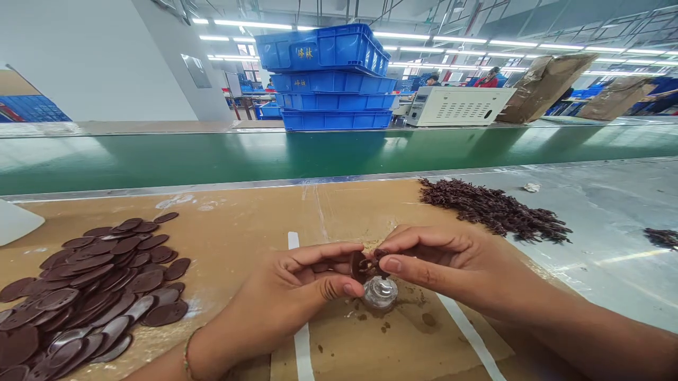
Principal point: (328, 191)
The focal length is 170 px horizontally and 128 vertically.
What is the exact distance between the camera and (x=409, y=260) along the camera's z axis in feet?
0.388

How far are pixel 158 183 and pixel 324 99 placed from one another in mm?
1483

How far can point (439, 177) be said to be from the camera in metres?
0.462

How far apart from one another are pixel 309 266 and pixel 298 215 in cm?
15.6

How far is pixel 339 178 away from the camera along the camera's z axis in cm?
43.6

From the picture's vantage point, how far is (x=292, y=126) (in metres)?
0.868

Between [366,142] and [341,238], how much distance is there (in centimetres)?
89.9

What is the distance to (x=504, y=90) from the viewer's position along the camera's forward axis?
95.4 cm

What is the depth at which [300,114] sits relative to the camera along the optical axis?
0.822m

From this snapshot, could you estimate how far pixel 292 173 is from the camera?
1149 millimetres

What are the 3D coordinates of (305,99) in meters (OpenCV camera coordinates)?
(-0.101, -0.544, 0.735)

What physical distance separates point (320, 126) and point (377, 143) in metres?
0.398

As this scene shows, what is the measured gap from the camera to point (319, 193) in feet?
1.220

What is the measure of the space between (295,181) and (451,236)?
1.153ft

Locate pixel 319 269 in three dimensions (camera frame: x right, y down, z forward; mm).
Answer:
(-9, 104, 168)

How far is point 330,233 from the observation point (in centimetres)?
27.5

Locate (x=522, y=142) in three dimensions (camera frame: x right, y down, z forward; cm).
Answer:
(175.4, -59.1, 149.5)
